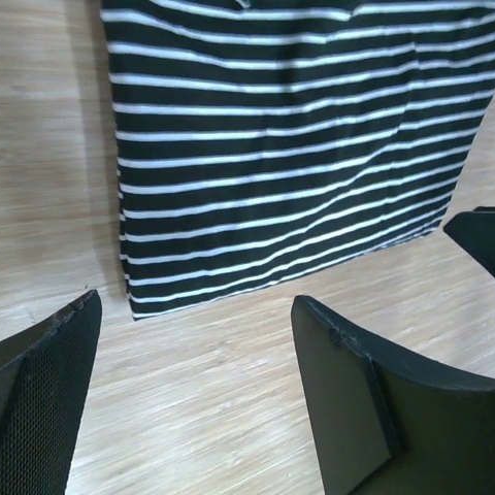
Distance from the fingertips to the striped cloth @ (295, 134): 96 millimeters.
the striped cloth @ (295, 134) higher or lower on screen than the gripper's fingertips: Higher.
